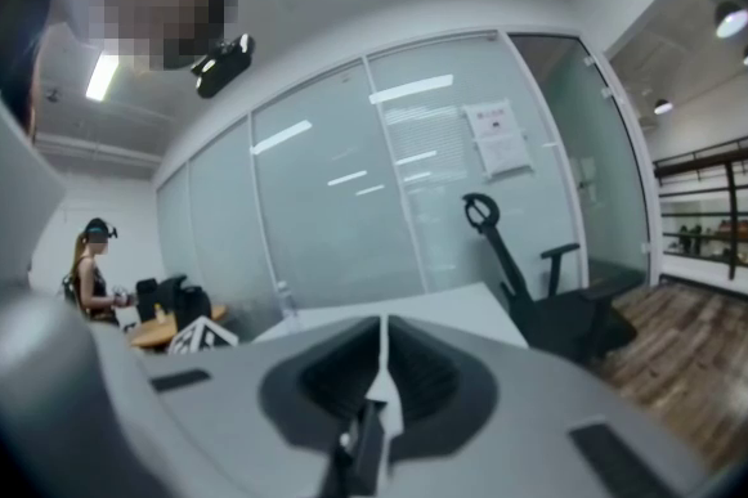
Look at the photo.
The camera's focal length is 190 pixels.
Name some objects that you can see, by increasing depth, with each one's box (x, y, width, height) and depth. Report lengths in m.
clear plastic bottle: [277, 281, 24, 52], 0.693 m
white paper sign: [463, 100, 70, 75], 1.046 m

